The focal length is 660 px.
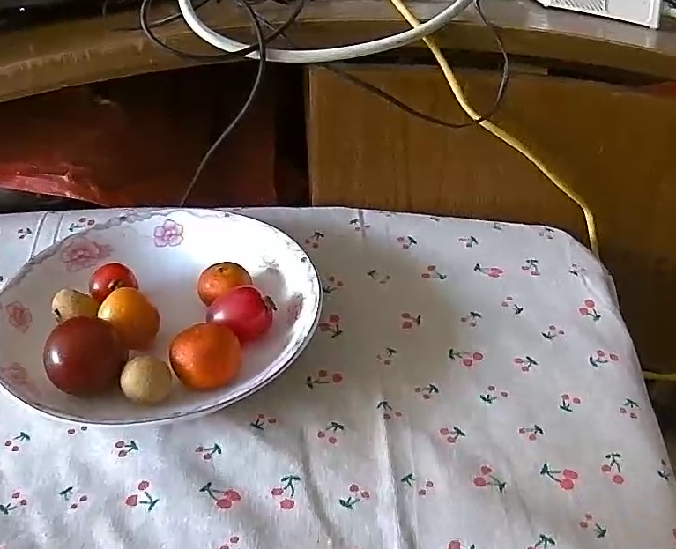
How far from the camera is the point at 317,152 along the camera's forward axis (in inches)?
17.08

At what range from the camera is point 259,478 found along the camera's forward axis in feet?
0.928

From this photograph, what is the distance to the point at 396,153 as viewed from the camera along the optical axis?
435mm

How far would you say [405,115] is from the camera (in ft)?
1.376

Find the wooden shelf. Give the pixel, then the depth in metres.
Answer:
(105,55), 0.368 metres

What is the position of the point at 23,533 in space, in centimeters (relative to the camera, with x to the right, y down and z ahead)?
(-13.9, 11.3, 24.9)

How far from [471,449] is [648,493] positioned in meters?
0.091

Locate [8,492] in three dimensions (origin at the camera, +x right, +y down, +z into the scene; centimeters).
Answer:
(-15.5, 10.0, 26.7)

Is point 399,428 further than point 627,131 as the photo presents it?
No

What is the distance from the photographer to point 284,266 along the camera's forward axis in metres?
0.373

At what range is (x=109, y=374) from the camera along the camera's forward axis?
300mm

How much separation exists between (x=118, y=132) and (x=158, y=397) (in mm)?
269

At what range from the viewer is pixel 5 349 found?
316mm

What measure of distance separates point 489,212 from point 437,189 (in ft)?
0.136

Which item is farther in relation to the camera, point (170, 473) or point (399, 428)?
point (399, 428)

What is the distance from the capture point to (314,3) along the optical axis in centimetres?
42.8

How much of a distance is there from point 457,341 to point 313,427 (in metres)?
0.102

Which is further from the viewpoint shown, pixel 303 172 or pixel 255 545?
pixel 303 172
